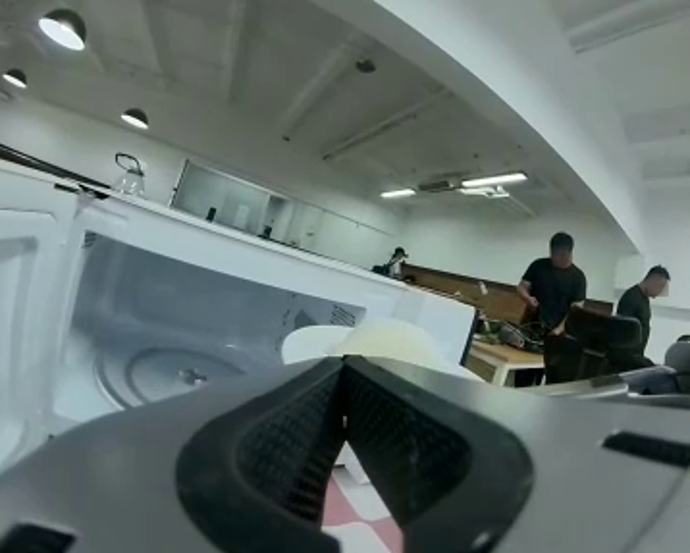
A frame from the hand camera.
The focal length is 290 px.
point x=334, y=112 camera range ... 3875 mm
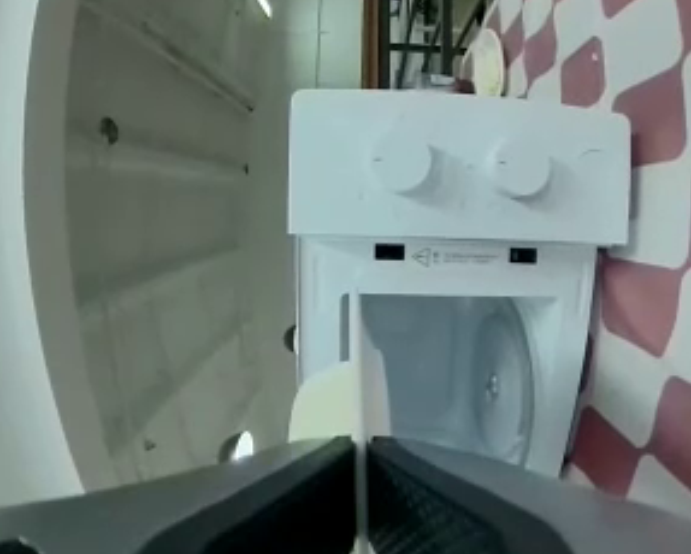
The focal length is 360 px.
point x=92, y=1 camera range ... 2176 mm
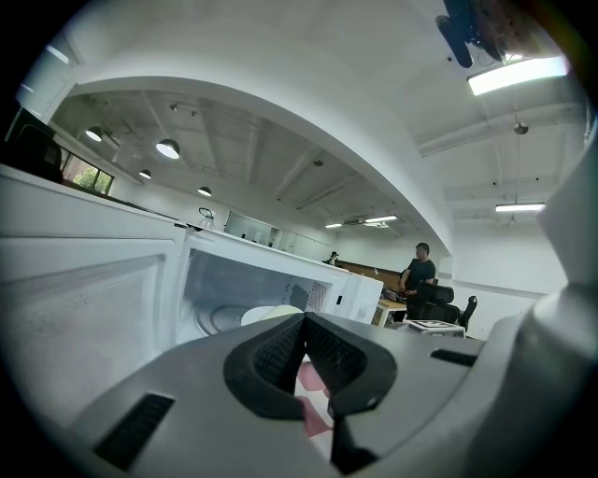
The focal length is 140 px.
point x=345, y=151 camera range ... 1238 mm
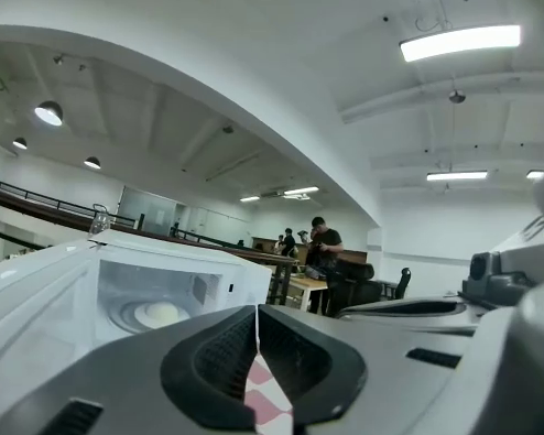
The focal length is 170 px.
point x=111, y=161 camera range ... 3319 mm
